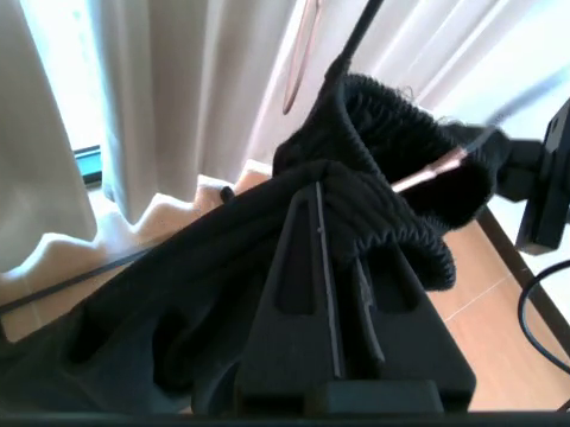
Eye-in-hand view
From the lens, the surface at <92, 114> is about 896 mm away.
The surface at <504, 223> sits 1611 mm from the camera.
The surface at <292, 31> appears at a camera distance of 811 mm.
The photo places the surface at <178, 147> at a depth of 1076 mm.
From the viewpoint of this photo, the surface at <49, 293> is 1151 mm away.
